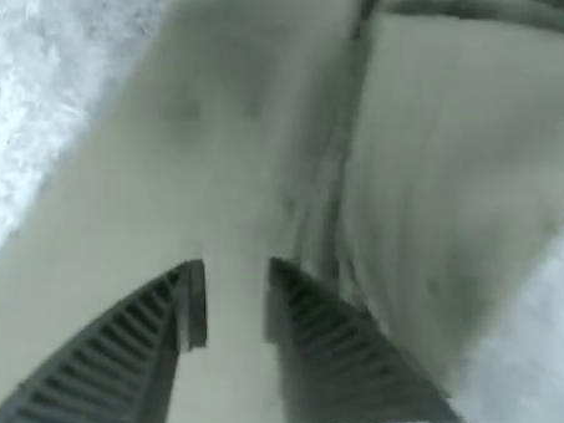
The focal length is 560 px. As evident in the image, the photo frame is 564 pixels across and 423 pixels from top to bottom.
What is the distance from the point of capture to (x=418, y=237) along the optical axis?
17.0 cm

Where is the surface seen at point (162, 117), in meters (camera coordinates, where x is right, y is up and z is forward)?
(-0.037, 0.029, 0.172)

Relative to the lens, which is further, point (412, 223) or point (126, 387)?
point (412, 223)

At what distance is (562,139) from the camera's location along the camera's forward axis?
15.6 cm

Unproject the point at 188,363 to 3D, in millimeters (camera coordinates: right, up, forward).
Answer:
(-32, -51, 191)

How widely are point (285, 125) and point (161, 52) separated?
45 mm

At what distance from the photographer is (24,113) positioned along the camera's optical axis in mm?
176

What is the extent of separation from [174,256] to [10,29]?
0.09m

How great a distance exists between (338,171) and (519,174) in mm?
49

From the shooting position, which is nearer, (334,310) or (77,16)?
(334,310)

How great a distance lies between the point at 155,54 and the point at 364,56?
63 mm

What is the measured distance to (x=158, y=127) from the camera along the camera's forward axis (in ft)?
0.56

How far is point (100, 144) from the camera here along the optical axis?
179 mm

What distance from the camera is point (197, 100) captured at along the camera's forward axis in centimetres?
16.6

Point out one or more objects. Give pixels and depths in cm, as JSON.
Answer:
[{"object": "olive shirt", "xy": [465, 130], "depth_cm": 15.8}]

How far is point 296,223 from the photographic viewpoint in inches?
6.84

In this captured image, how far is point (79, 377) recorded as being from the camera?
0.09 metres

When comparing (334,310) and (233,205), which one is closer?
(334,310)
